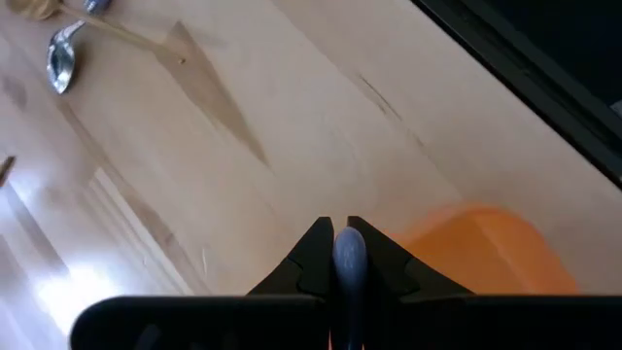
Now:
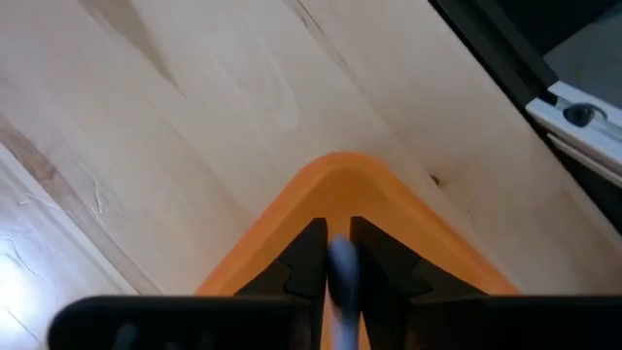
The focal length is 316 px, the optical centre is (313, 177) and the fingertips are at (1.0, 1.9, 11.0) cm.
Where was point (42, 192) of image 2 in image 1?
[162, 254]
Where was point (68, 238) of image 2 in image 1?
[178, 291]
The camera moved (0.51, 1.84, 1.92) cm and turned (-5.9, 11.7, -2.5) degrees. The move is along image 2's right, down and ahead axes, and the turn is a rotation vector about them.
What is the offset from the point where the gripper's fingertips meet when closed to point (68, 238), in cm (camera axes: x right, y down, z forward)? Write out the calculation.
Match in image 1: (178, 291)
Lens distortion: small, but the point shifts too little to triangulate reliably
Depth ≈ 18.4 cm
Right of the camera ≈ -14.5 cm
Down from the camera ≈ 3.6 cm
From the fingertips = (right, down, depth) - fingertips = (-14.5, 3.6, 18.4) - (1.0, 1.9, 11.0) = (-15.5, 1.7, 7.4) cm
If I closed now, would that point be between the fingertips? no
